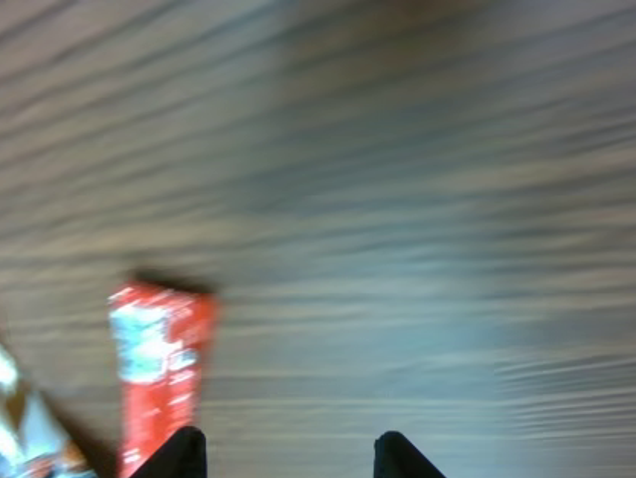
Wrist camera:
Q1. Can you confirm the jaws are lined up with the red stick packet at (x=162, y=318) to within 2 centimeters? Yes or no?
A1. No.

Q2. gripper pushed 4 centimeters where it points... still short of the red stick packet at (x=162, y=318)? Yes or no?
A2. Yes.

